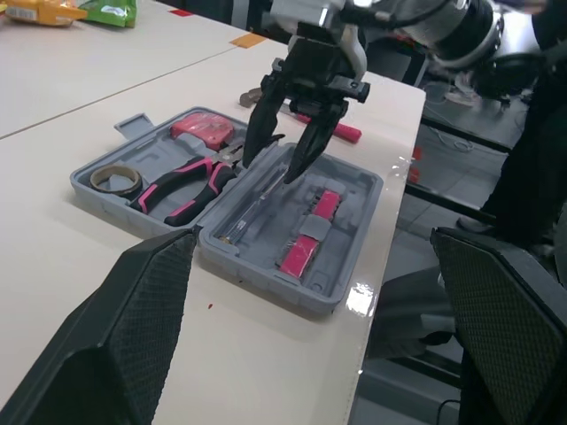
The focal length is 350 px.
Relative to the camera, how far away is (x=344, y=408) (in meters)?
0.208

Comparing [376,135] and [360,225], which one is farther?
[376,135]

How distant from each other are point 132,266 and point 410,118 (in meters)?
0.612

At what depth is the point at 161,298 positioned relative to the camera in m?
0.077

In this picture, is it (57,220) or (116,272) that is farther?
(57,220)

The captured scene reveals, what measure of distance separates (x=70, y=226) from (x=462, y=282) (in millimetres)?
280

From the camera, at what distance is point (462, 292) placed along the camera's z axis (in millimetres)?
85

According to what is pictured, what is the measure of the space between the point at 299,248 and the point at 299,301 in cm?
4.4

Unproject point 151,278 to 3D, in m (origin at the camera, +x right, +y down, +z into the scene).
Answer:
(-0.028, 0.014, 0.072)

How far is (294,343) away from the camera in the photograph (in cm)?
23.3

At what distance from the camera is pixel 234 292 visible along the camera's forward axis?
0.835ft

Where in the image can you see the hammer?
(341, 134)

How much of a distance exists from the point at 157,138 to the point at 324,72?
0.649 ft

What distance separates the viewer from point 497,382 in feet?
0.236

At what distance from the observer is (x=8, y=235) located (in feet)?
0.826

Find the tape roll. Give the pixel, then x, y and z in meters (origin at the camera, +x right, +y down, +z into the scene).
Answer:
[112,179], at (-0.152, -0.028, 0.305)

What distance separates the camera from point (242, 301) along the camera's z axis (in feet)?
0.820

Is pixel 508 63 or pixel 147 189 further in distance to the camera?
pixel 508 63

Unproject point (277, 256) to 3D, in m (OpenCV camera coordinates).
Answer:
(-0.006, 0.036, 0.279)
